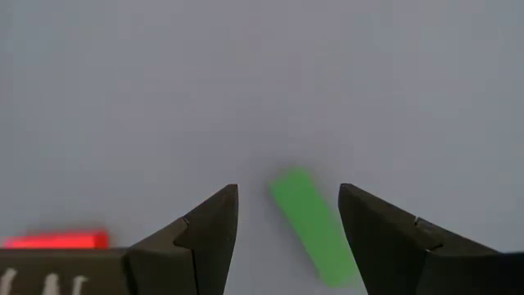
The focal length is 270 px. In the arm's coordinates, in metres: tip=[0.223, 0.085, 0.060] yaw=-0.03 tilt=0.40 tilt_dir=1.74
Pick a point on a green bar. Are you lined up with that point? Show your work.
Green bar: at (312, 227)
Where the gripper would land: (287, 182)
Gap right in the picture ≈ 0.015 m
Gap up in the picture ≈ -0.028 m
Picture right, in the arm's axes = (cos(yaw), sin(yaw)) = (cos(-0.03), sin(-0.03)) = (1.000, -0.030)
Picture up, in the arm's axes = (-sin(yaw), cos(yaw)) = (0.030, 1.000)
Move = gap right × picture right + gap up × picture up = 0.015 × (1.000, -0.030) + (-0.028) × (0.030, 1.000) = (0.014, -0.028) m
New position = tip + move = (0.223, 0.085) + (0.014, -0.028) = (0.237, 0.057) m
Length of the move = √(0.014² + (-0.028)²) = 0.031 m
Lined up (within 0.02 m)? 0.031 ≥ 0.02, so no
